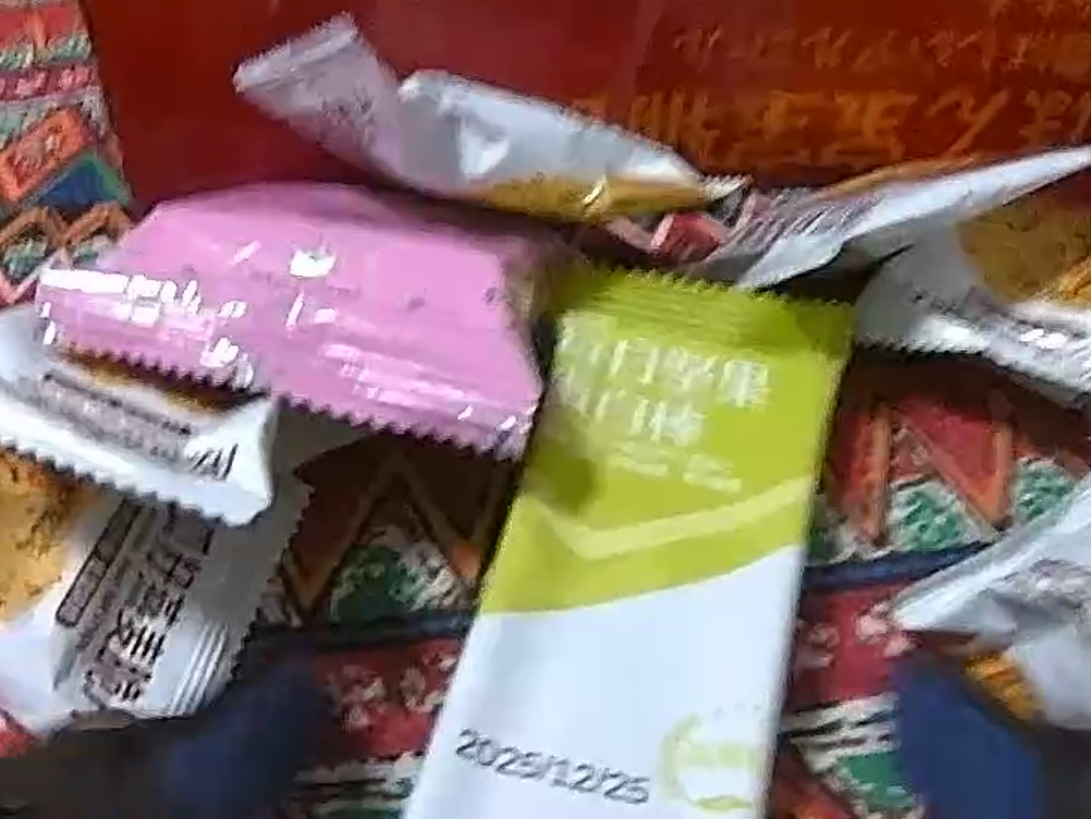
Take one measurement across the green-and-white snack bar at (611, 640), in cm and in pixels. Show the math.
Actual size ≈ 4.2 cm
Edges: (473, 616), (785, 671)
Size in the image = √((785 - 473)² + (671 - 616)²) = 317 px
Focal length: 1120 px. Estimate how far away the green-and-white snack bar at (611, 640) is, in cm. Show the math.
Distance from the camera = focal length · actual size / size in the image = 1120 · 4.2 / 317 = 14.8 cm
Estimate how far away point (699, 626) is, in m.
0.147
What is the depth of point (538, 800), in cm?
12.5
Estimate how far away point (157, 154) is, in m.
0.219
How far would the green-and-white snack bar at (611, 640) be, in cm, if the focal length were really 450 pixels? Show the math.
Distance from the camera = focal length · actual size / size in the image = 450 · 4.2 / 317 = 6.0 cm
